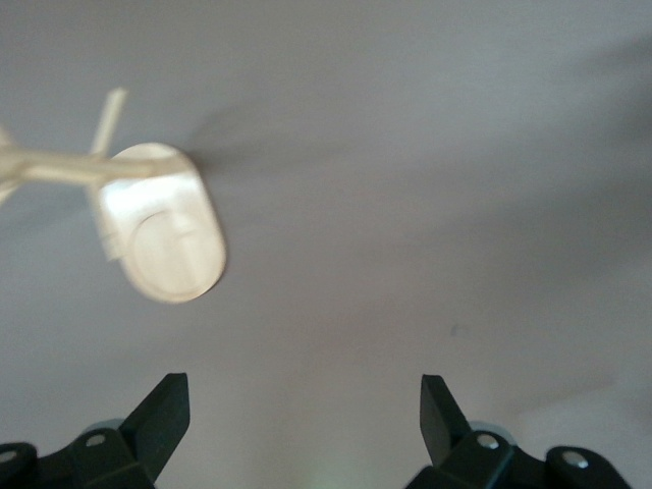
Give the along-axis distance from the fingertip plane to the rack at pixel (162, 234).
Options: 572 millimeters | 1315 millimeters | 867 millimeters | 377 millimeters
377 millimeters
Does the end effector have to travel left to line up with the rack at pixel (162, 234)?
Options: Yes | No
Yes
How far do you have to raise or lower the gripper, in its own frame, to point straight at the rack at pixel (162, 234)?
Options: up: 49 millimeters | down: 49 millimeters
up: 49 millimeters
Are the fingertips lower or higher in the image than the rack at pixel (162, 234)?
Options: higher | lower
lower
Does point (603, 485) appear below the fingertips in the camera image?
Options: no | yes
yes
